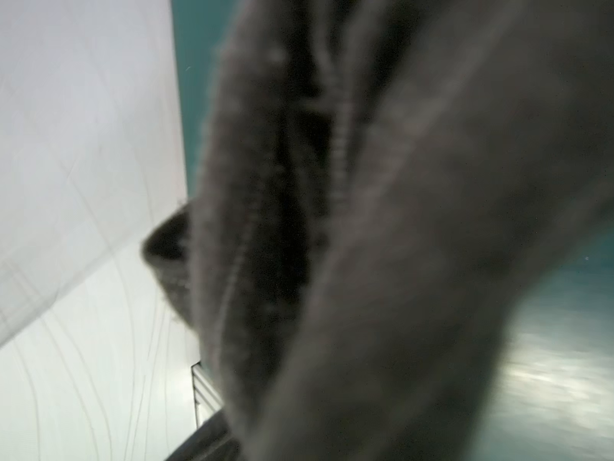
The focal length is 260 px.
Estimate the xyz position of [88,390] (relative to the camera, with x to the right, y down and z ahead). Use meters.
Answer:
(-0.316, 0.216, 0.372)

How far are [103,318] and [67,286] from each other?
0.064 metres

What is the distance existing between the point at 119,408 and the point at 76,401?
0.201 ft

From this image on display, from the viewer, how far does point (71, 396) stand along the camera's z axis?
1.176 ft

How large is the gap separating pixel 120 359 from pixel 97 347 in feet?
0.130

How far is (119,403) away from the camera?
0.402 m

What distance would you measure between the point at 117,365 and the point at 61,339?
85 mm

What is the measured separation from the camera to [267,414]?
7.1 cm

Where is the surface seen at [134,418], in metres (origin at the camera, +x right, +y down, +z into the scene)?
(-0.280, 0.285, 0.420)

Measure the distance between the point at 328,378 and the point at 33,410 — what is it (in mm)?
482

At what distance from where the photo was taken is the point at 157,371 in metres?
0.433

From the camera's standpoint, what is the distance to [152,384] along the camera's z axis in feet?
1.411

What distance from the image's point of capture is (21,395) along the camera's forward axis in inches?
12.66

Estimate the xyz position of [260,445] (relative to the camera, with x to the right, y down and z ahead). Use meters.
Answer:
(-0.012, 0.050, 0.065)

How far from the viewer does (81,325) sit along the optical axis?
0.353 metres

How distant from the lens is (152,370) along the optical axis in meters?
0.428

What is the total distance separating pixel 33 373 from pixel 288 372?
444 millimetres

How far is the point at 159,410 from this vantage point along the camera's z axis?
17.57 inches
